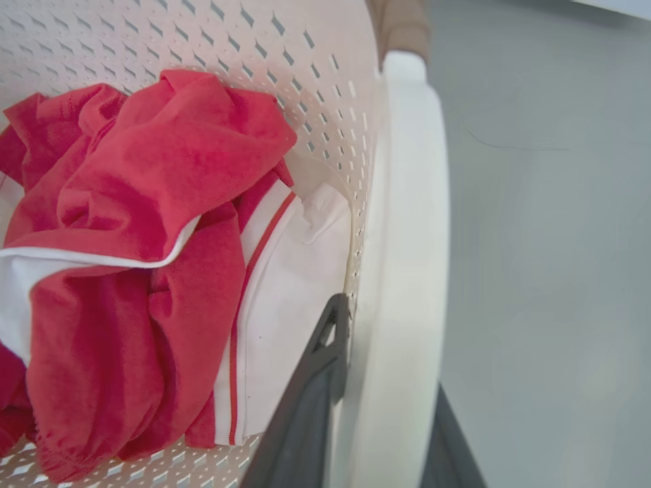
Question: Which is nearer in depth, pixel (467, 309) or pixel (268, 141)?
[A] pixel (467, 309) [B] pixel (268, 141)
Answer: [B] pixel (268, 141)

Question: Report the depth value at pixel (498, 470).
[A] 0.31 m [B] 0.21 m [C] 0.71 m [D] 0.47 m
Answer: [B] 0.21 m

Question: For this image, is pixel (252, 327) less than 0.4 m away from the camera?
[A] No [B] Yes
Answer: [B] Yes

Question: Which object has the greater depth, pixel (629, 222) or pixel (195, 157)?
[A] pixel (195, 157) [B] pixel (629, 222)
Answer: [B] pixel (629, 222)

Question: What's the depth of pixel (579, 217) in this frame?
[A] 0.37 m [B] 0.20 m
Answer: [B] 0.20 m

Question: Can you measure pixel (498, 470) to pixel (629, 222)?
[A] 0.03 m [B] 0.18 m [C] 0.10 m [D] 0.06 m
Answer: [B] 0.18 m

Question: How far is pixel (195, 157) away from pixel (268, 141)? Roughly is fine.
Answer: 0.03 m

